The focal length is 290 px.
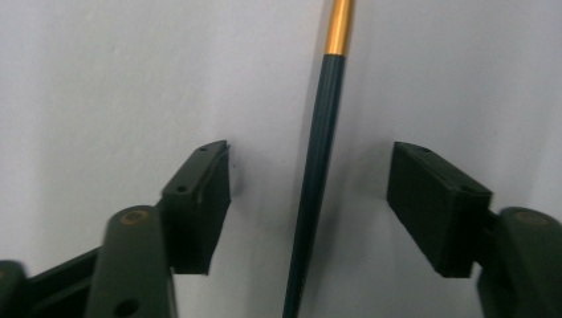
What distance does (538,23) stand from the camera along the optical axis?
0.100 meters

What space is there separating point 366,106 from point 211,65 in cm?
5.9

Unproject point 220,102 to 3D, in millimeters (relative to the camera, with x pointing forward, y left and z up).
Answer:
(108, 23, 21)

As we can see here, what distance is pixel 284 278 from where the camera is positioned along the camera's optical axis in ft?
0.382

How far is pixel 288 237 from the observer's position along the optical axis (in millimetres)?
114

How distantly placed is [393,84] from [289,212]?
62 mm

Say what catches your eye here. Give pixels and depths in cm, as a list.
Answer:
- pen (318, 184): 10.5 cm

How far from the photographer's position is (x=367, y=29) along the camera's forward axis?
102mm

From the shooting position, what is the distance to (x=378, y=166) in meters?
0.109

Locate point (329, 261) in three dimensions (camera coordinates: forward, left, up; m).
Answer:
(0.115, -0.019, -0.041)

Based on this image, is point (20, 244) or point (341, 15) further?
point (20, 244)

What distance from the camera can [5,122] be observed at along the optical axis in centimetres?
11.2

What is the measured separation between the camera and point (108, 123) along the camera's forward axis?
110mm

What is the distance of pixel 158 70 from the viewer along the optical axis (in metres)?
0.107

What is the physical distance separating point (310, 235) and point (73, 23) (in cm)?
11.8

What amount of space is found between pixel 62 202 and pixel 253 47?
98 mm
